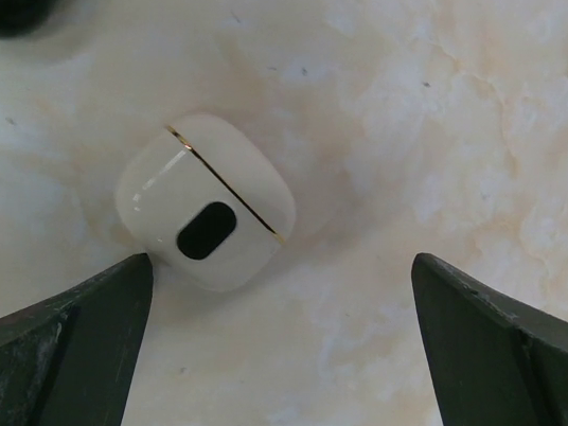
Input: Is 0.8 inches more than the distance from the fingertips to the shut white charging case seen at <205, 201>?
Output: no
